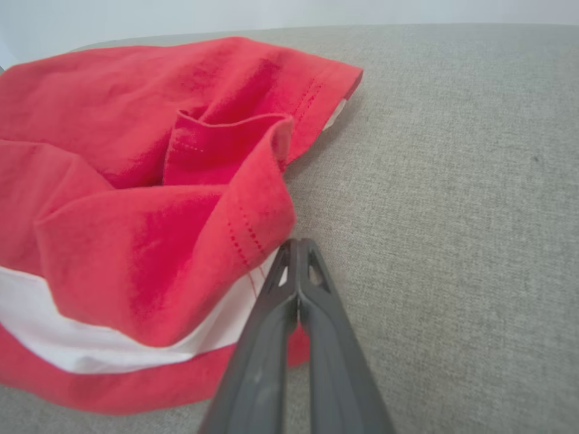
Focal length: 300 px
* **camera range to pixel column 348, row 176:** 13 centimetres
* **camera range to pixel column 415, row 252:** 11 centimetres
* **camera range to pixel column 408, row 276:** 10 centimetres
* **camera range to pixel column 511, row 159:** 12 centimetres
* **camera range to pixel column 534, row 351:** 8 centimetres
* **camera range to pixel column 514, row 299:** 9 centimetres
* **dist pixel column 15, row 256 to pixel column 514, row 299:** 19 centimetres
